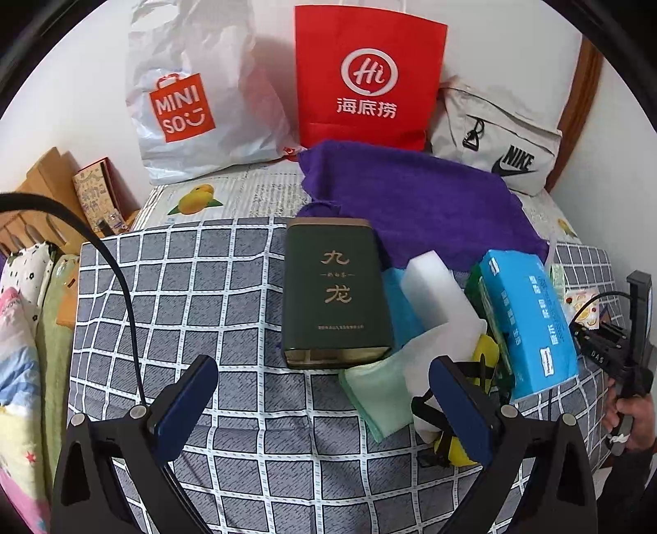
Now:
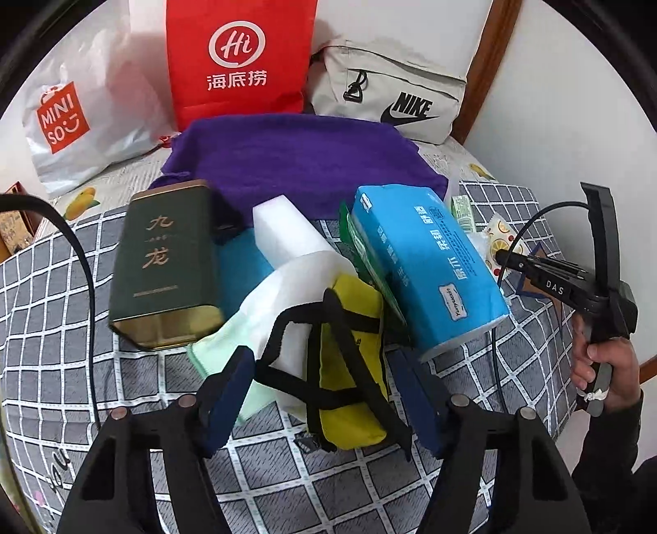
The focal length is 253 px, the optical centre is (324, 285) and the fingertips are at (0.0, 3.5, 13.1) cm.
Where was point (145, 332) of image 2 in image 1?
[296, 353]
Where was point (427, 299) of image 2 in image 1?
[531, 357]
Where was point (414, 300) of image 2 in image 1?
[521, 357]
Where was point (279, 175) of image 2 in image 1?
[411, 218]
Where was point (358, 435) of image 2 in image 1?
[464, 456]
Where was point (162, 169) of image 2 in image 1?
[304, 189]
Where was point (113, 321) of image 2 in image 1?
[293, 347]
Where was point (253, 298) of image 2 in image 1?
[413, 344]
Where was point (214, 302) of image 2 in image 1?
[391, 345]
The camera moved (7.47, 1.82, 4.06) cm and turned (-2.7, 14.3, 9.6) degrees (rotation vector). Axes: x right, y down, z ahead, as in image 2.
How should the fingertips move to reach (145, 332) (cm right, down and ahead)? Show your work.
In image 1: (296, 353)
Lens distortion: too large to triangulate
Depth ≈ 13.8 cm
Right of the camera ≈ -12.1 cm
Down from the camera ≈ 3.2 cm
Offset = (right, down, depth) - fingertips = (-12.1, 3.2, 13.8) - (0.0, 3.5, 13.1) = (-12.1, -0.3, 0.7) cm
Between the fingers? no
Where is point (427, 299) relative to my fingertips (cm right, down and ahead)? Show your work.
In image 1: (531, 357)
Lens distortion: too large to triangulate
Depth ≈ 16.3 cm
Right of the camera ≈ 7.1 cm
Down from the camera ≈ 0.9 cm
Offset = (right, down, depth) - fingertips = (7.1, 0.9, 16.3) - (0.0, 3.5, 13.1) = (7.1, -2.6, 3.2) cm
Between the fingers? no
